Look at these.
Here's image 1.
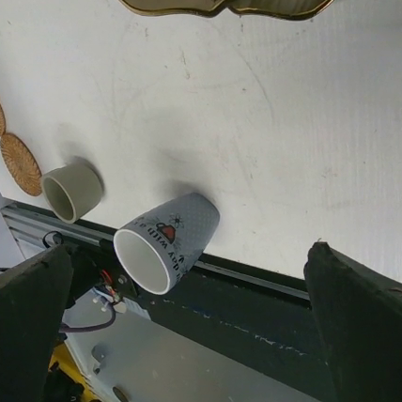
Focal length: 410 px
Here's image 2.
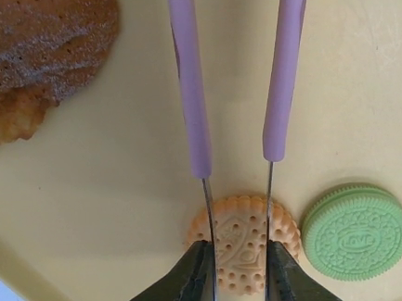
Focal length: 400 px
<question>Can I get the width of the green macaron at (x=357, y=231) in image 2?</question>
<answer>The green macaron at (x=357, y=231) in image 2 is roughly 0.043m across.</answer>
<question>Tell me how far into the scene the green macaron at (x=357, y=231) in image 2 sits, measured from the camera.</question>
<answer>The camera sees the green macaron at (x=357, y=231) in image 2 at a depth of 0.164m.</answer>
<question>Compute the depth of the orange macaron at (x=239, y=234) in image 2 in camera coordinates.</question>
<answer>Seen from the camera, the orange macaron at (x=239, y=234) in image 2 lies at a depth of 0.162m.</answer>
